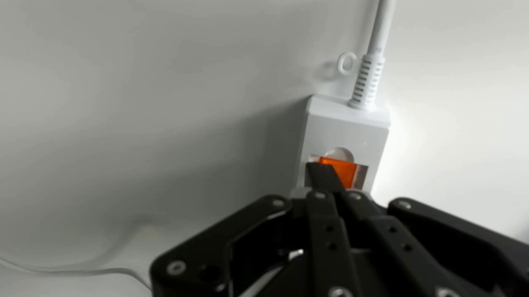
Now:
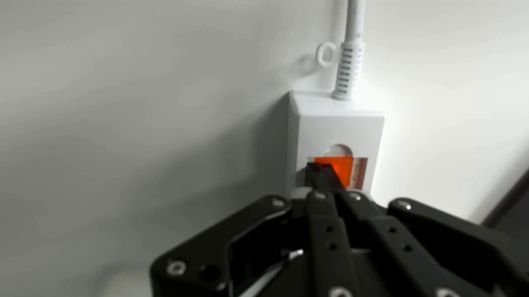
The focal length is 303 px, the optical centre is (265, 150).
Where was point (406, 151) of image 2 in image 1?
[417, 174]
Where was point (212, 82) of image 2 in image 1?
[244, 73]
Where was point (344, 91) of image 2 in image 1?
[358, 100]
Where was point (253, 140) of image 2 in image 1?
[271, 133]
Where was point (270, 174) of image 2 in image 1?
[281, 168]
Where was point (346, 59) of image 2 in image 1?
[364, 70]
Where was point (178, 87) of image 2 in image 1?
[214, 72]
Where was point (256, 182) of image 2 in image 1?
[268, 172]
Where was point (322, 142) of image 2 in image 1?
[327, 143]
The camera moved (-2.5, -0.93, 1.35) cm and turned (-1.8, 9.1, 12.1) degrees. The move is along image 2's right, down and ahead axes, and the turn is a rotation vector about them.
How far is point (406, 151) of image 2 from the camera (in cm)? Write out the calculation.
Same point in image 1: (417, 174)
Lens distortion: small
Corrected for the turn = (417, 174) rotated by (1.8, -9.1, -12.1) degrees = (362, 138)
Disparity in x = 362 - 406 = -44 px
Pixels from centre = 362 - 265 = 97 px
Depth = (focal length * move right - pixels from centre * move ahead) / disparity = (303 * (-2.5) - 97 * 1.35) / (-44) = (-757.5 - 130.95) / (-44) = -888.45 / (-44) = 20.2 cm
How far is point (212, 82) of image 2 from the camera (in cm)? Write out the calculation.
Same point in image 1: (244, 73)
Lens distortion: small
Corrected for the turn = (244, 73) rotated by (1.8, -9.1, -12.1) degrees = (177, 72)
Disparity in x = 177 - 212 = -35 px
Pixels from centre = 177 - 265 = -88 px
Depth = (focal length * move right - pixels from centre * move ahead) / disparity = (303 * (-2.5) - (-88) * 1.35) / (-35) = (-757.5 - (-118.8)) / (-35) = -638.7 / (-35) = 18.2 cm
